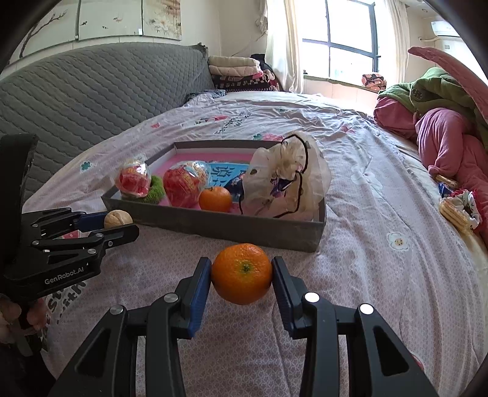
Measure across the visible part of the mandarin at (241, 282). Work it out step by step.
Real size ≈ 3.9 cm
Edge pixels: (241, 243), (241, 305)
Apparent size = 305 - 243 = 62 px
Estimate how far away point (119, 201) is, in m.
0.213
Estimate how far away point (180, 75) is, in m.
1.087
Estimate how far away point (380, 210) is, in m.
0.213
